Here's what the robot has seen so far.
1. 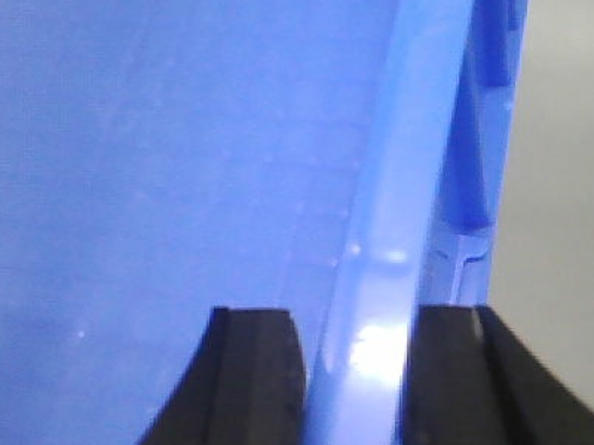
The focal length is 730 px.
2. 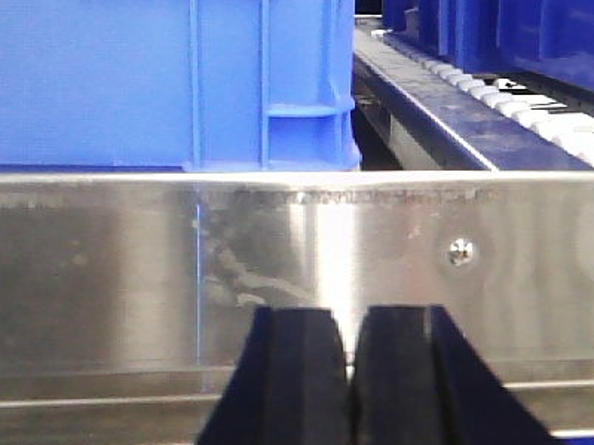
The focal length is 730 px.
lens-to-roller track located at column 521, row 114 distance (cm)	42
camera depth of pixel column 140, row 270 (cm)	25
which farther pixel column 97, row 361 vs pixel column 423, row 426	pixel column 97, row 361
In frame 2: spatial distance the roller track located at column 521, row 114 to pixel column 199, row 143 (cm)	21
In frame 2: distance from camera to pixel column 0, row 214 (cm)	24
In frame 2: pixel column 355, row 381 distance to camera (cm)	10
